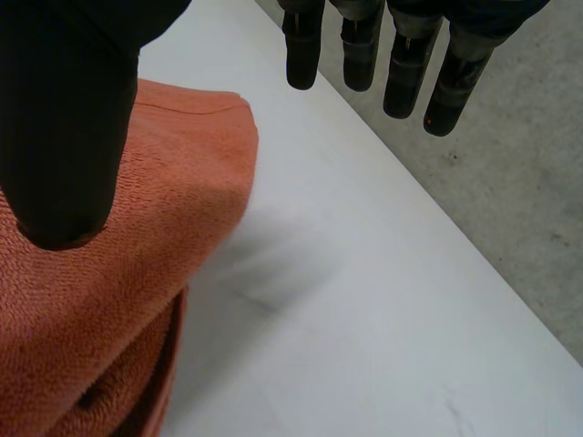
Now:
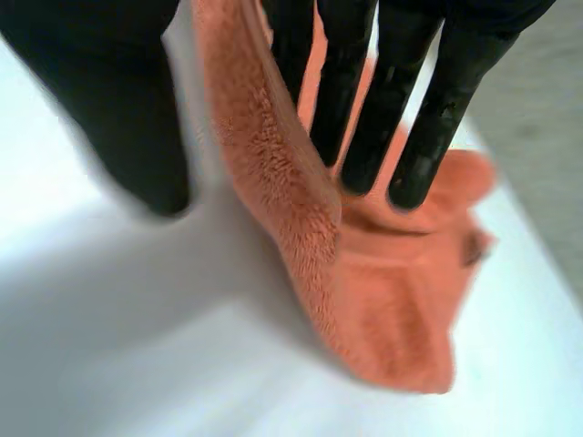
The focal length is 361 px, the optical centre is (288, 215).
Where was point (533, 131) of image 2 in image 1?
[453, 158]
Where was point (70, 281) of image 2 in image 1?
out of view
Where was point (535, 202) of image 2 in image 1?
[470, 223]
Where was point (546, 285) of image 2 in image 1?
[499, 301]
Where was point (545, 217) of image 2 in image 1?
[483, 235]
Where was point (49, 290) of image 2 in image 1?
out of view
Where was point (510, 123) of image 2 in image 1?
[431, 153]
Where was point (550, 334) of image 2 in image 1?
[515, 351]
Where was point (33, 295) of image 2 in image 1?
out of view
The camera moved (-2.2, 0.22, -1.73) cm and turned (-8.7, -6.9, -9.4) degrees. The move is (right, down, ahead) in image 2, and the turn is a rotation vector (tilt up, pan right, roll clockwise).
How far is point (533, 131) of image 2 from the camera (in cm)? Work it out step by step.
Same point in image 1: (453, 158)
Lens distortion: small
With the camera's turn undone = (453, 158) rotated by (8.7, 6.9, 9.4) degrees = (528, 129)
Parallax in x = 528 - 533 = -5 px, too small to triangulate
Depth by eye ≈ 59.0 cm
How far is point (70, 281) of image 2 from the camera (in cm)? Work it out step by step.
Same point in image 1: out of view, so can't triangulate
Depth by eye ≈ 17.6 cm
